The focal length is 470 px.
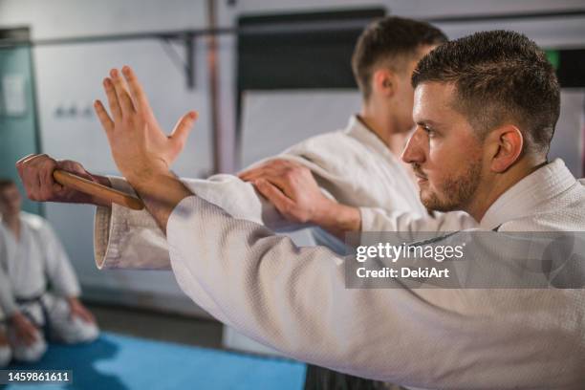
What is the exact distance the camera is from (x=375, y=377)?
76 cm

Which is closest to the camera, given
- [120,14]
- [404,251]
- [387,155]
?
[404,251]

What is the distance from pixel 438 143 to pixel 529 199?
0.19 meters

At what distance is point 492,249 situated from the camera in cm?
73

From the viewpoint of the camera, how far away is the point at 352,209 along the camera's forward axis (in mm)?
1233

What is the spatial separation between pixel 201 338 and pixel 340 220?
89.7 inches

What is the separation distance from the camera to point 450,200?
36.7 inches

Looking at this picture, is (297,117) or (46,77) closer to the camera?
(297,117)

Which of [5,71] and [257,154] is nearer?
[257,154]

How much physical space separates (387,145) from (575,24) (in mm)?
1756

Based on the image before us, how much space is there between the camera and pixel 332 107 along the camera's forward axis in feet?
9.39

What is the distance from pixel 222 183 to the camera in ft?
3.46

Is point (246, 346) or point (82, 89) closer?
point (246, 346)

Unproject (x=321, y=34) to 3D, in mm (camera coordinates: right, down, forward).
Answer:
(181, -997, 2900)

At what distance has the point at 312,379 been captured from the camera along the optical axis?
4.38ft

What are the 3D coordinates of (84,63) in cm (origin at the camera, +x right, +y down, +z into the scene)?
(-157, -99, 352)

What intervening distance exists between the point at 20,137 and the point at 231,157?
166 centimetres

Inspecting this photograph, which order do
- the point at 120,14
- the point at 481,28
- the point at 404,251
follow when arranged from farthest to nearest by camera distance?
the point at 120,14 → the point at 481,28 → the point at 404,251

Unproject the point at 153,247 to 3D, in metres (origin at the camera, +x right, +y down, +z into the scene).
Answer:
(-0.28, 0.10, 0.93)

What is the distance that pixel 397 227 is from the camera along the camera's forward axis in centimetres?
128

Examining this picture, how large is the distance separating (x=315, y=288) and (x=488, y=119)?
440mm

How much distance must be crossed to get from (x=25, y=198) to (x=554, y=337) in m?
3.76

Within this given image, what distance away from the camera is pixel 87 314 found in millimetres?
3186
